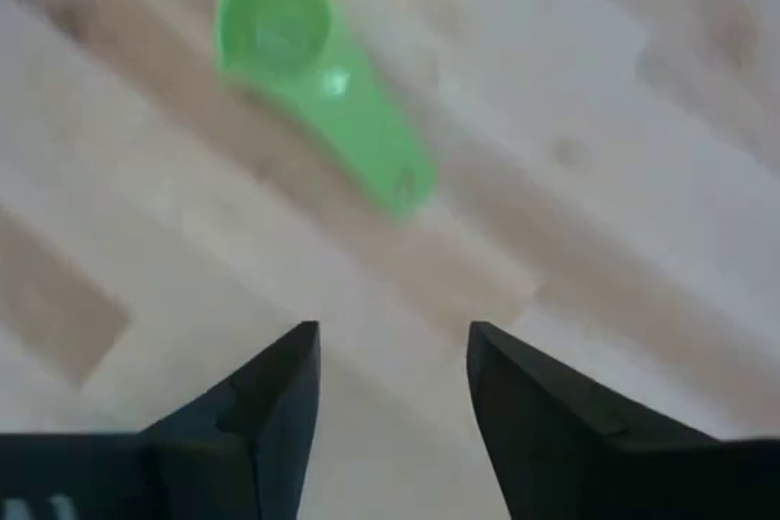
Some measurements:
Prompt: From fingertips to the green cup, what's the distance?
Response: approximately 0.163 meters

